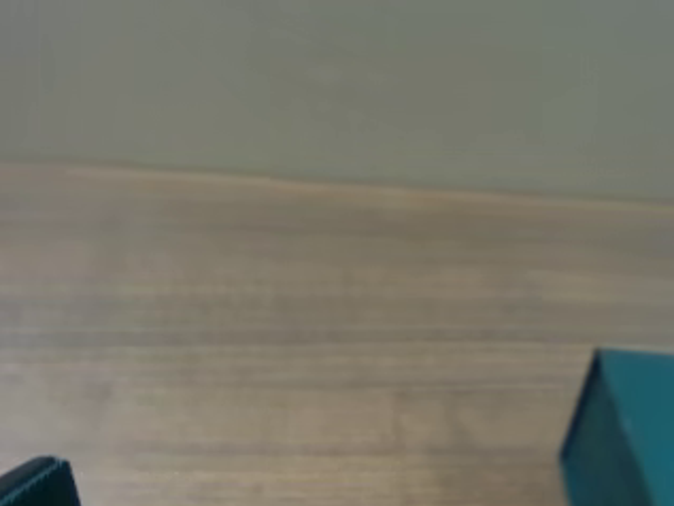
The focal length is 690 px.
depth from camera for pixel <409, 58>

Roughly 59.7 cm

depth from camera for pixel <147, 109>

Roughly 61.8 cm

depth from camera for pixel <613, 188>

Roughly 67.4 cm

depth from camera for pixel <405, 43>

Roughly 59.0 cm

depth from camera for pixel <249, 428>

Roughly 38.5 cm

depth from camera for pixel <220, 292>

Roughly 49.1 cm

